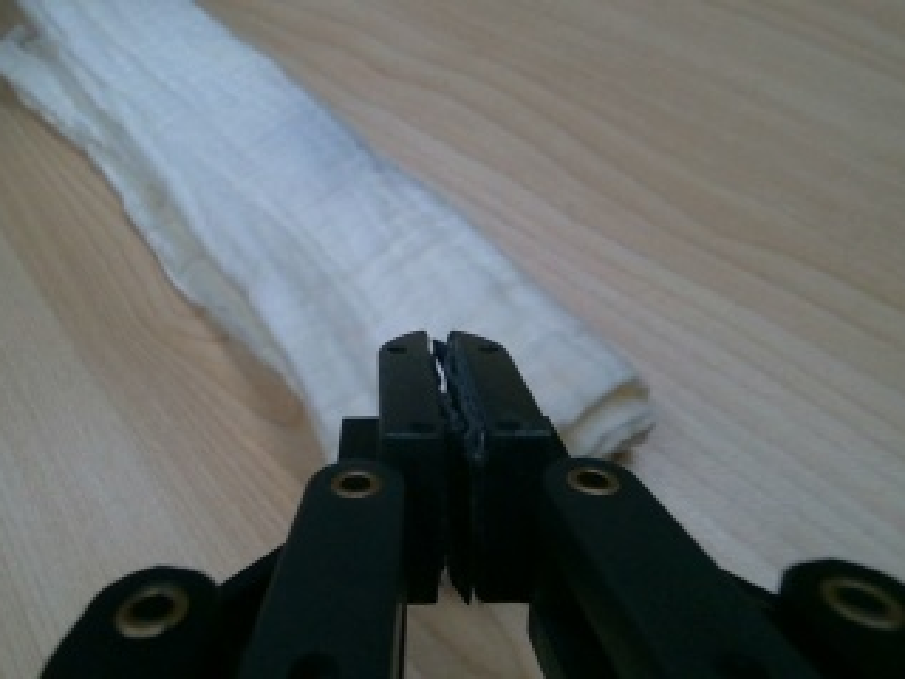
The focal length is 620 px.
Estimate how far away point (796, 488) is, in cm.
13.4
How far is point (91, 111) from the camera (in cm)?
22.9
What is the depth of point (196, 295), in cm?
18.4
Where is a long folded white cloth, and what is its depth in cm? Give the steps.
Location: (281, 213)
Endpoints: (229, 333), (381, 161)
Span in the image = sqrt((381 - 229)**2 + (333 - 161)**2) = 230 px
Real span ~ 6.7 cm
Distance = focal length * real span / span in the image = 620 * 6.7 / 230 = 18.1 cm
